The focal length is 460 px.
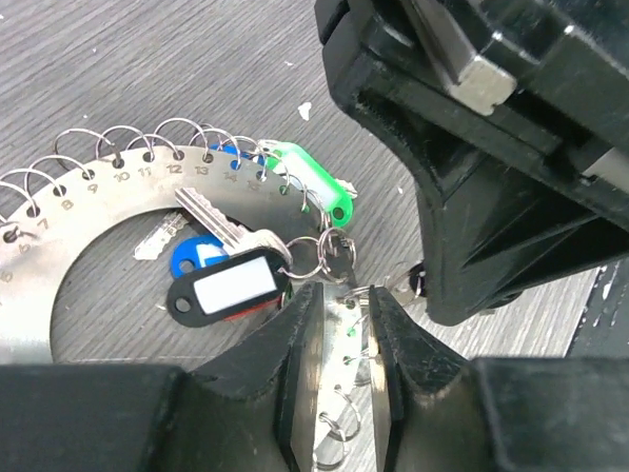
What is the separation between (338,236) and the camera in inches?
8.05

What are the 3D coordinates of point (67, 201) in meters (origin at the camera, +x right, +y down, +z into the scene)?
(-0.091, -0.013, 0.176)

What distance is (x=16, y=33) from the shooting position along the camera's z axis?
7.74 inches

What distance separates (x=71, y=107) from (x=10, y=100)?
0.021 metres

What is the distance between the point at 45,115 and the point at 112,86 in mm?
29

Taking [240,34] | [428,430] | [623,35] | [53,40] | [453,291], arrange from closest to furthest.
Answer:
[428,430], [623,35], [453,291], [53,40], [240,34]

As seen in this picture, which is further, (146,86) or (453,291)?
(146,86)

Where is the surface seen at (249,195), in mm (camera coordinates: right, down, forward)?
(-27, -17, 195)

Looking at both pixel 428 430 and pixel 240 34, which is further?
pixel 240 34

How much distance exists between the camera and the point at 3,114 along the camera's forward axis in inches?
7.28

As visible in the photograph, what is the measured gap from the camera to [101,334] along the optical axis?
0.172m

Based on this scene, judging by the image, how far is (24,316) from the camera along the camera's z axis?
0.541ft

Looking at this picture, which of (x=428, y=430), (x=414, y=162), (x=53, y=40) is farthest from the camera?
(x=53, y=40)

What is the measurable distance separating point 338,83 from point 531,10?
0.114 ft

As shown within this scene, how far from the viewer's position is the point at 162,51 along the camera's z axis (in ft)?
0.706

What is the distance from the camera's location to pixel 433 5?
7.1 cm

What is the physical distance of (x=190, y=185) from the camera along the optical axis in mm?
189

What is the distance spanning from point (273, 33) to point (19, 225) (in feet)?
0.488

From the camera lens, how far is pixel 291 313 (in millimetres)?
114

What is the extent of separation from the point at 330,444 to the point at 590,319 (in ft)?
0.557

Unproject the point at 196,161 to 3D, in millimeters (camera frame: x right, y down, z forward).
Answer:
(-47, -30, 189)

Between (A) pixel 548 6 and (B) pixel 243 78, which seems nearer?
(A) pixel 548 6

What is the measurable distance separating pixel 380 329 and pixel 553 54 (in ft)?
0.209
